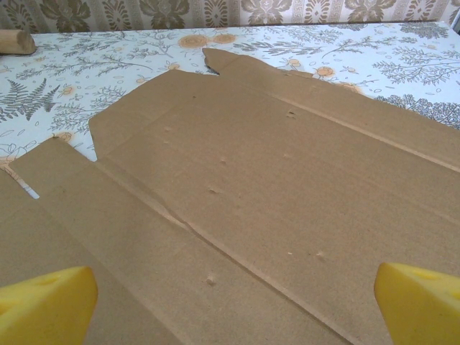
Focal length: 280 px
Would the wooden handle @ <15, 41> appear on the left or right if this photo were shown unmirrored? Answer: Left.
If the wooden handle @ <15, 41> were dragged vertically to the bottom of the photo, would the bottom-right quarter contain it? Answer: No.
